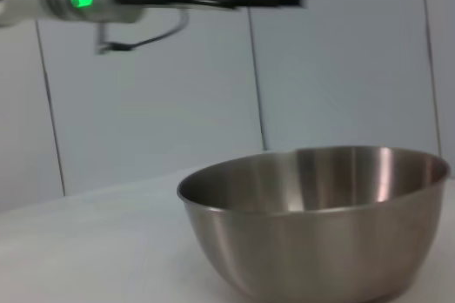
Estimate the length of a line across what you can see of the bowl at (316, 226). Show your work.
Physical span ~ 17.7 cm
Edge pixels: (197, 236), (438, 221)
Span in pixels = sqrt((438 - 197)**2 + (236 - 221)**2) = 241 px
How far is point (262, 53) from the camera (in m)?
0.978
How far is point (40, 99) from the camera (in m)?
0.837
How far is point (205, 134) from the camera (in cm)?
95.9
